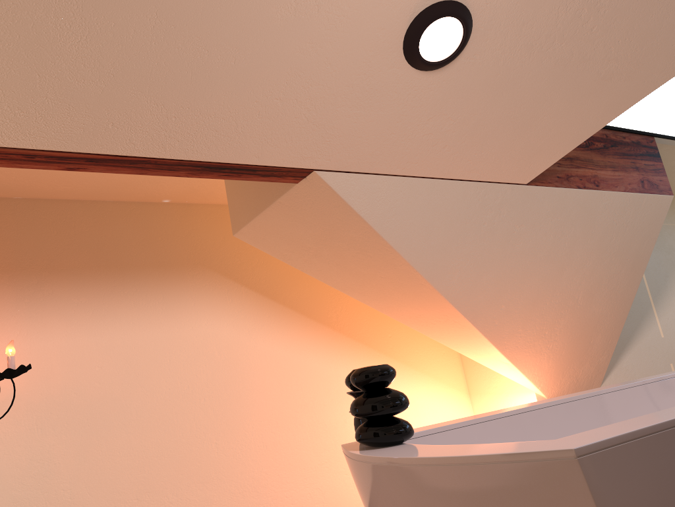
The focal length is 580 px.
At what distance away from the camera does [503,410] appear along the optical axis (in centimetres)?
197

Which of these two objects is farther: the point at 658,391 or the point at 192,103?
the point at 658,391

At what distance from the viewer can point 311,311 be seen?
11.2 feet

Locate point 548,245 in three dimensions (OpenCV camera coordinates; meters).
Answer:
(1.03, -0.15, 2.85)

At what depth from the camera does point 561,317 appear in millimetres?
3145

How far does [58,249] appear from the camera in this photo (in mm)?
2803

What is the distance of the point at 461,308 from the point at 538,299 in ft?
1.73

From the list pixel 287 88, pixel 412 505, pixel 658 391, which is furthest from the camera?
pixel 658 391

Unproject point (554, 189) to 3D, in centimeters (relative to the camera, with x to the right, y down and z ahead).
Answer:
(101, -41, 271)

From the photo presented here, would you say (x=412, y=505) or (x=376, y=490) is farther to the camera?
(x=376, y=490)

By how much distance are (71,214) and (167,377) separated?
93 centimetres

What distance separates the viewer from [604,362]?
358 centimetres

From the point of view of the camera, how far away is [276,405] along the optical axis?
3.15 m

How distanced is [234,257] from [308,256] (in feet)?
2.50

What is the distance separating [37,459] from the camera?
254cm

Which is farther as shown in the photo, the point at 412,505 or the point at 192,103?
the point at 192,103

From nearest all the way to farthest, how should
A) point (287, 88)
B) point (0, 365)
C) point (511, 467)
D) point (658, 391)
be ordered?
1. point (511, 467)
2. point (287, 88)
3. point (658, 391)
4. point (0, 365)

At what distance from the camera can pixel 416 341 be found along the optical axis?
3.74 m

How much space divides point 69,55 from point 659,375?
2.43 metres

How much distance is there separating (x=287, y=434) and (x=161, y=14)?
2263 millimetres

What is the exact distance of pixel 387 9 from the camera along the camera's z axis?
1.70m

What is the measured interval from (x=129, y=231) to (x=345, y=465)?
172cm

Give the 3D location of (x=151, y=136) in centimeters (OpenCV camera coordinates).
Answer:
(-54, -41, 169)
